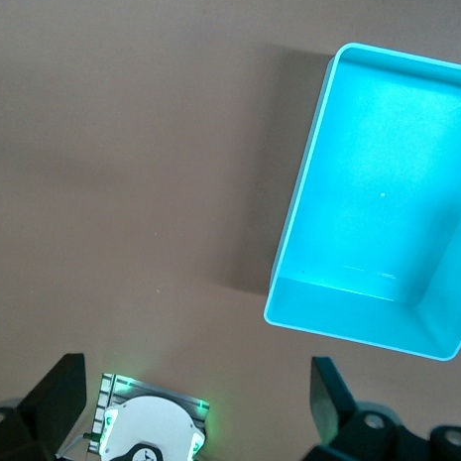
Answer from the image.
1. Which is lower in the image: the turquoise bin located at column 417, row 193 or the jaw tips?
The jaw tips.
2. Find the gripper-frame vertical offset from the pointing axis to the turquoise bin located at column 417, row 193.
Up: 6.1 cm.
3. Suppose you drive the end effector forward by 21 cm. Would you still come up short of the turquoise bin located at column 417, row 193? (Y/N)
Y.
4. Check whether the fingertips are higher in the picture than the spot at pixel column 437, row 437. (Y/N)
Y.
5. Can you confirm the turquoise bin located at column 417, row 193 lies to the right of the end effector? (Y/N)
Y.
